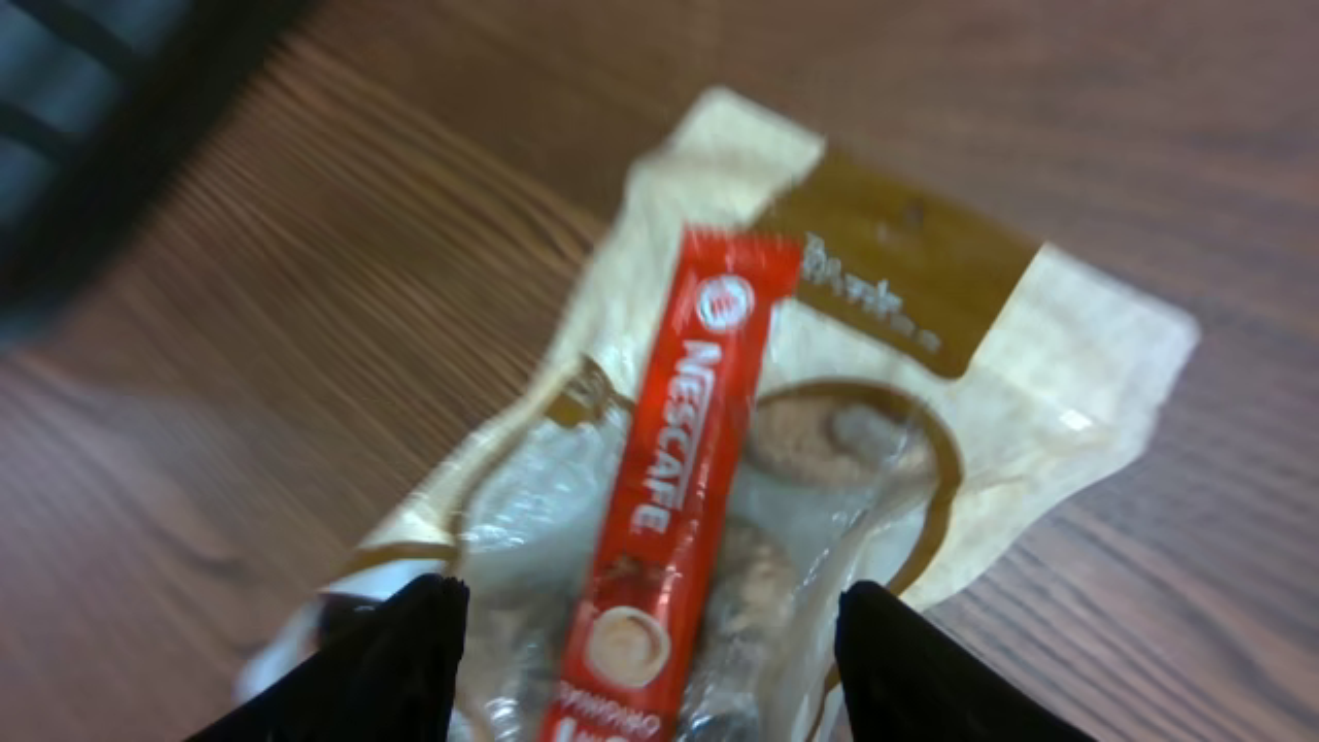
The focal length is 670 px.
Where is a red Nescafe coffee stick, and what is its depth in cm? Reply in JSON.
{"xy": [644, 598], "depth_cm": 15.3}
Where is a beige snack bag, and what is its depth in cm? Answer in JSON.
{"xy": [973, 363], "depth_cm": 16.6}
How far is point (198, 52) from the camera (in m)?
0.25
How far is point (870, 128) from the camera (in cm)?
21.1
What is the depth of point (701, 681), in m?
0.15
